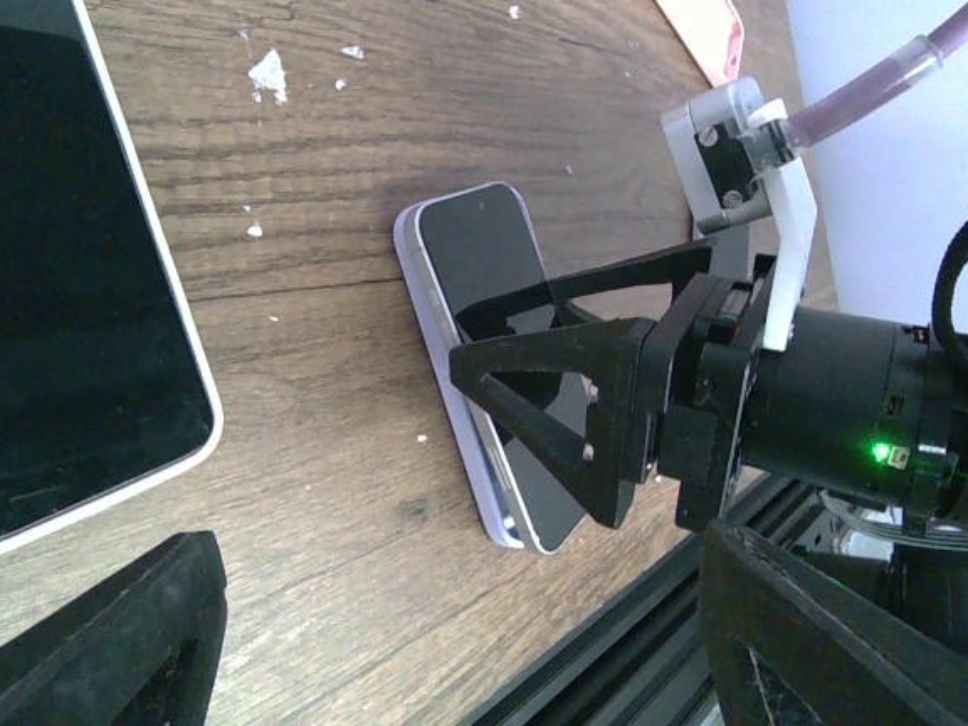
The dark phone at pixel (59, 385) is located 12.6 centimeters from the end effector's fingertips.
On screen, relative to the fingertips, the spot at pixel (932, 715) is lower.
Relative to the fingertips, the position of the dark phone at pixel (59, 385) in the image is higher.
